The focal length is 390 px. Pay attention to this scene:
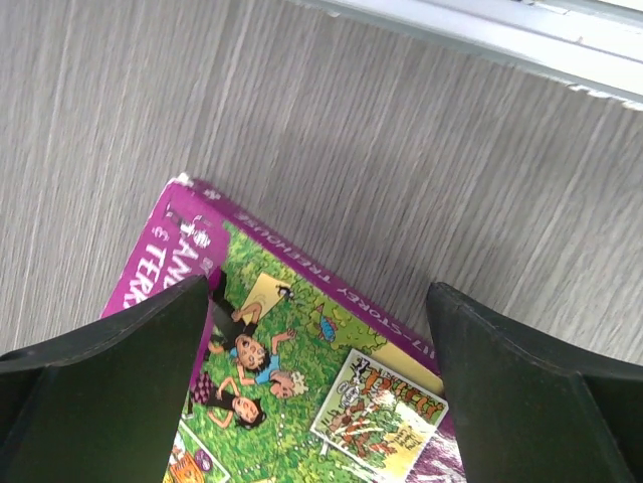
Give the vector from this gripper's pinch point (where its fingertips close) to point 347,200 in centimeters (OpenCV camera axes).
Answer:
(1.2, -3.4, 0.9)

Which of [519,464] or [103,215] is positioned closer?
[519,464]

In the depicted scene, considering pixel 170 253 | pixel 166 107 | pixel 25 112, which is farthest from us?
pixel 25 112

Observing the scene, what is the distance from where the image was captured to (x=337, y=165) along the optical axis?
0.158 metres

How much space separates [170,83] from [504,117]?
14.0 cm

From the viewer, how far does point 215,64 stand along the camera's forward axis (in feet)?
0.550

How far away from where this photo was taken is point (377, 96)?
0.493ft

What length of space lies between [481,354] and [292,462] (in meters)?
0.092

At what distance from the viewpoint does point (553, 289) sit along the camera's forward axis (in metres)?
0.140

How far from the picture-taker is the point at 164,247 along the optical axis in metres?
0.158

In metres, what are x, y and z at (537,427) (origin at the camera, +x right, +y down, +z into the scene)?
(0.040, 0.035, 0.074)

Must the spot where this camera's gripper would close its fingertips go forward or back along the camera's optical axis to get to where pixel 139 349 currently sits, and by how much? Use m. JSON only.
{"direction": "back", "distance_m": 0.054}

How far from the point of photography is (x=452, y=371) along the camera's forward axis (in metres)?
0.120

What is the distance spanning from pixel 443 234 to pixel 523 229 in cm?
2.8

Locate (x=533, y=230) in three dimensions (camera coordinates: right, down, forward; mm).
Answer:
(76, -4, 140)

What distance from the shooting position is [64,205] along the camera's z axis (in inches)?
7.91

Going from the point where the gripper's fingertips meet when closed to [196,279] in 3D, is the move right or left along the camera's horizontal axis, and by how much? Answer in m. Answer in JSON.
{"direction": "left", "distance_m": 0.043}

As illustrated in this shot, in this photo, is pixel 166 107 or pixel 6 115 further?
pixel 6 115

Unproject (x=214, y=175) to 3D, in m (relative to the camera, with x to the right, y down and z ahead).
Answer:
(-0.048, -0.029, 0.174)

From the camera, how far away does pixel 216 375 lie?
0.156 m

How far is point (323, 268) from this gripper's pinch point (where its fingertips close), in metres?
0.013

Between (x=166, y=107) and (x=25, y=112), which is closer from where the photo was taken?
(x=166, y=107)

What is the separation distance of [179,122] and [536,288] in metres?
0.162

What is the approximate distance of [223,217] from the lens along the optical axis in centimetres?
14.9

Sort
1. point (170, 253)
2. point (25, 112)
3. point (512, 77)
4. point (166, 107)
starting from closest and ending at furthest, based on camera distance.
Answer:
point (512, 77)
point (170, 253)
point (166, 107)
point (25, 112)

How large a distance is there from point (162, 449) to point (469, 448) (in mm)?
85

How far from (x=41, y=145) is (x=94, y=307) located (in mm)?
88
